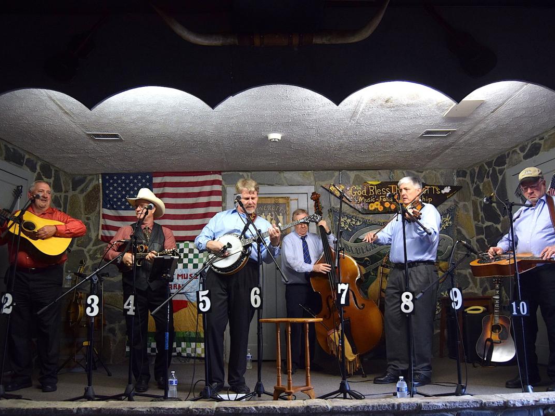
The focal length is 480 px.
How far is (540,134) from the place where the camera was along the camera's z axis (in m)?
5.69

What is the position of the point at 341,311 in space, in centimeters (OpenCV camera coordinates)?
(49, 78, 358)

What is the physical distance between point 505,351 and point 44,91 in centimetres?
535

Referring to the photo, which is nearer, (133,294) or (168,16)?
(168,16)

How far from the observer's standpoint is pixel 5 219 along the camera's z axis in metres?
4.06

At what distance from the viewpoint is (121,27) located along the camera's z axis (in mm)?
3484

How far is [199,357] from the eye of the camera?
6.60m

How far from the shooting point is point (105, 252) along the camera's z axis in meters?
4.46

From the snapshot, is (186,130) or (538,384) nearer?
(538,384)

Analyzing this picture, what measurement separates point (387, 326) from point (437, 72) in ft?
7.71

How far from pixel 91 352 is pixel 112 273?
135 inches

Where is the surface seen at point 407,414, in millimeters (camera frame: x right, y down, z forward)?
(899, 1430, 3286)

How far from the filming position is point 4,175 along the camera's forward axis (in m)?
5.69

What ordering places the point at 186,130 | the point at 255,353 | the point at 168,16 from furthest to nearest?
the point at 255,353
the point at 186,130
the point at 168,16

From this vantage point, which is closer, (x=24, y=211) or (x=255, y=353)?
(x=24, y=211)

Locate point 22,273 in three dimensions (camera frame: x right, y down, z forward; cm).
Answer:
(-237, 61, 441)

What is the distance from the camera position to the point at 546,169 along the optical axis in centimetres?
560

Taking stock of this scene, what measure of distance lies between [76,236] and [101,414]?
1870mm

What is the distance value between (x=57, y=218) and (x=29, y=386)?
160 cm

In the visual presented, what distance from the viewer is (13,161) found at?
5865 millimetres

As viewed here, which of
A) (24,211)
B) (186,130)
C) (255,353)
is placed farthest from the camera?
(255,353)

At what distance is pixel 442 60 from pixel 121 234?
129 inches

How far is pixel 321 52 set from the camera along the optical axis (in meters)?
3.49
